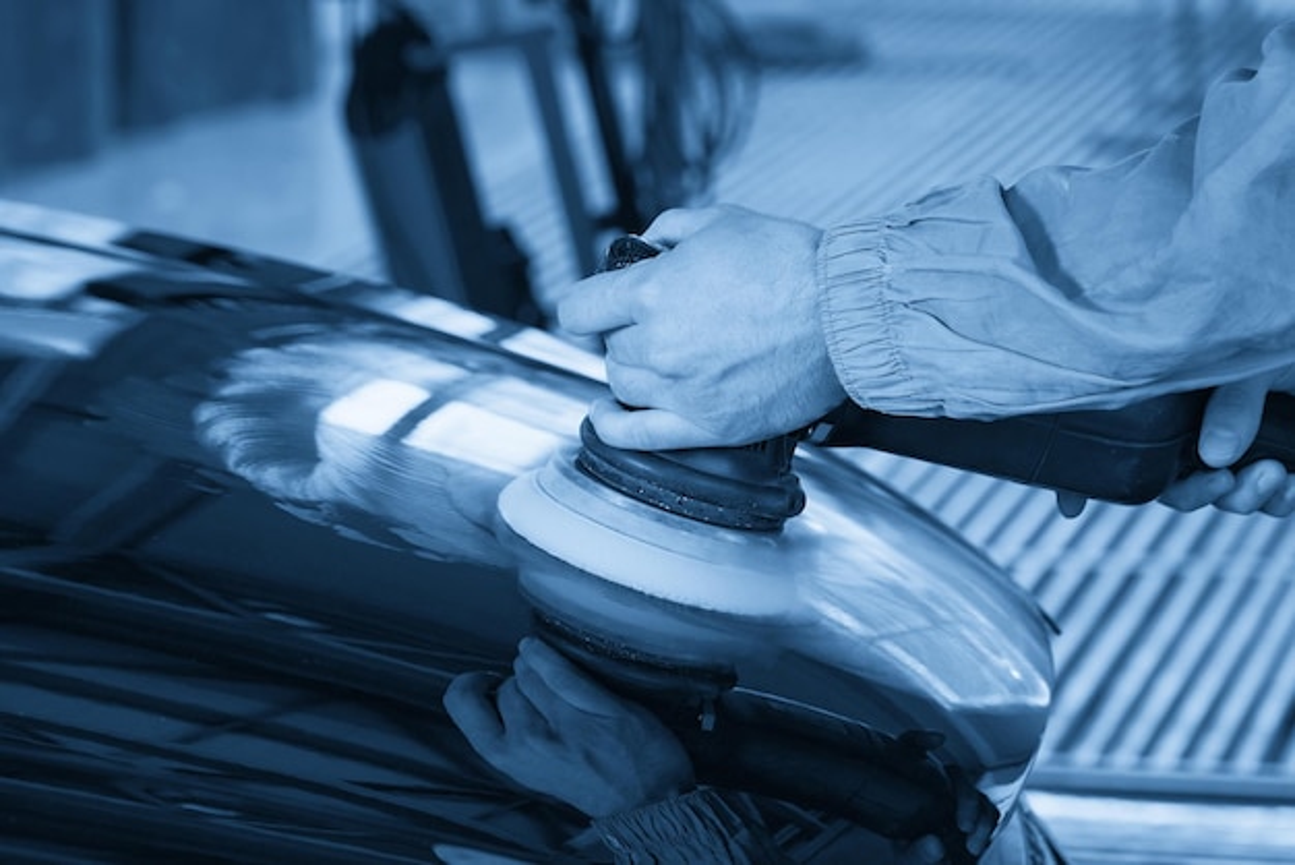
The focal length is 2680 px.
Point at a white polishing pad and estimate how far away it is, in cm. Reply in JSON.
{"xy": [650, 545], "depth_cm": 124.4}
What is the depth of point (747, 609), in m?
1.245
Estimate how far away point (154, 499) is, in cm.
119.6
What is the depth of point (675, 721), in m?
1.158
